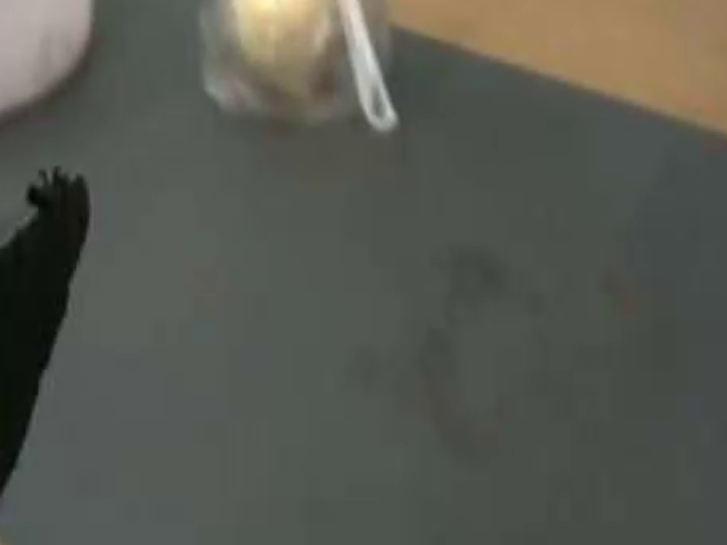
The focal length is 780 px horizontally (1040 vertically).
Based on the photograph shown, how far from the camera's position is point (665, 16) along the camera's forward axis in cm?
63.2

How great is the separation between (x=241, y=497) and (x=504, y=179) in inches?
8.58

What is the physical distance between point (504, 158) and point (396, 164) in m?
0.064

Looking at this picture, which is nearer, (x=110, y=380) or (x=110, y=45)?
(x=110, y=380)

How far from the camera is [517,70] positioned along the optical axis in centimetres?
53.1

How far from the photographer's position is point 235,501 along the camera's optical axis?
282 millimetres

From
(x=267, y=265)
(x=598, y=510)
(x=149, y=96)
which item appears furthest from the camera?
(x=149, y=96)

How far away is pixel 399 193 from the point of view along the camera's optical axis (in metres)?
0.422

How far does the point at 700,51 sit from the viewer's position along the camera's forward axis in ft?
1.949

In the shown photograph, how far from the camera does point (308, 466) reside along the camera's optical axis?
295 mm

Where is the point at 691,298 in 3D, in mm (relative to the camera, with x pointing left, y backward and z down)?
(-151, -361, 9)

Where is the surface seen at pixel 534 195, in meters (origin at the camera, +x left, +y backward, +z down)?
(-0.094, -0.424, -0.032)

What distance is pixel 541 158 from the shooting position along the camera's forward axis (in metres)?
0.452

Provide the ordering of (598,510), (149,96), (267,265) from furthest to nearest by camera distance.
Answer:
(149,96) → (267,265) → (598,510)

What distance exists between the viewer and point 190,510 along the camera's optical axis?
0.918 ft

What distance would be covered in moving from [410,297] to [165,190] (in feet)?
0.479

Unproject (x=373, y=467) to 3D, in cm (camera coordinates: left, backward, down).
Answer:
(-0.4, -29.5, 5.4)

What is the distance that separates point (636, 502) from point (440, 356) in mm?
89

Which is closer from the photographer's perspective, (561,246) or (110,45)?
(561,246)

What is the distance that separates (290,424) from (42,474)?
0.304 ft

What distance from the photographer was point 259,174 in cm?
43.1

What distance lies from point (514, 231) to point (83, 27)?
0.897 feet

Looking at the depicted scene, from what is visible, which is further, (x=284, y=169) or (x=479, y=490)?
(x=284, y=169)
